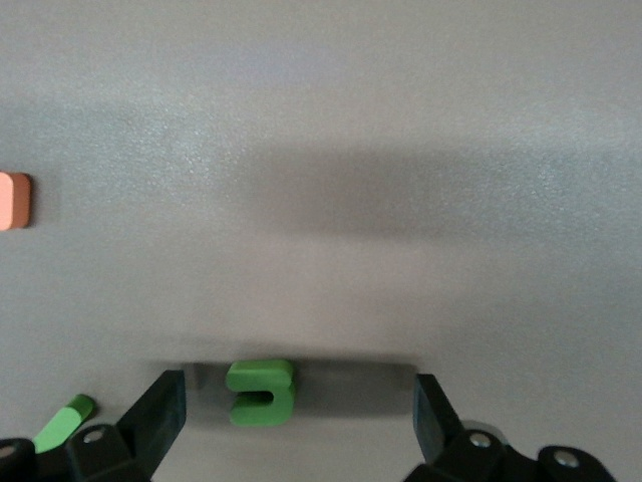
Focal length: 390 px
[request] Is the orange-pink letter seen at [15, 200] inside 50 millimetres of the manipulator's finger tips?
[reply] no
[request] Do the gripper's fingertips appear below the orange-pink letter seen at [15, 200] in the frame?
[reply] yes
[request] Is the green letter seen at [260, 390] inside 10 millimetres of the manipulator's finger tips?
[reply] no
